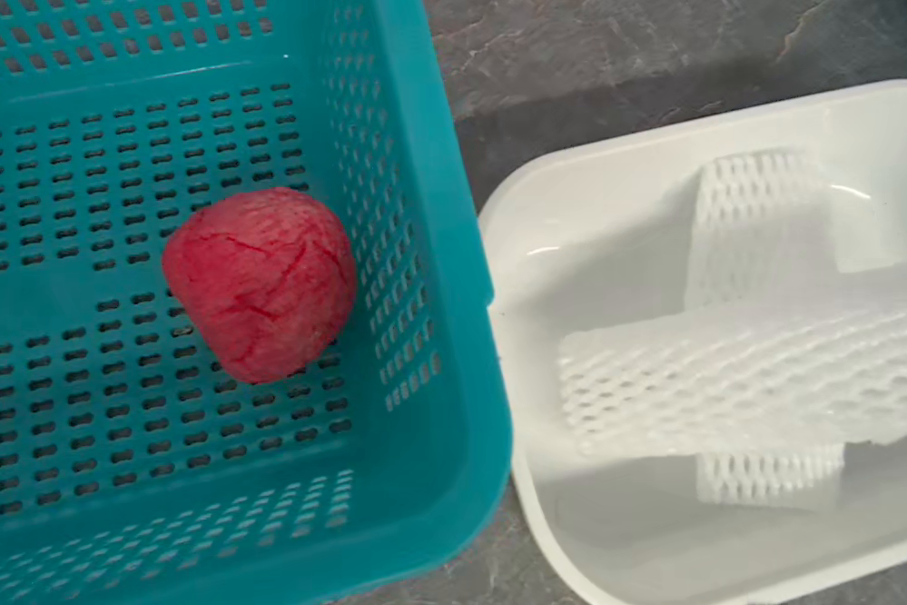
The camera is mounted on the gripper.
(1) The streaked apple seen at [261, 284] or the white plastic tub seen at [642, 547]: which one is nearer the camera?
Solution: the streaked apple
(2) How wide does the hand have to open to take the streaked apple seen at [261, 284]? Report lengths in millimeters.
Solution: About 65 mm, judging by the image.
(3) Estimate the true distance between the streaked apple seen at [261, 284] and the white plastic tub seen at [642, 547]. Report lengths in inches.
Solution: ~7.4 in
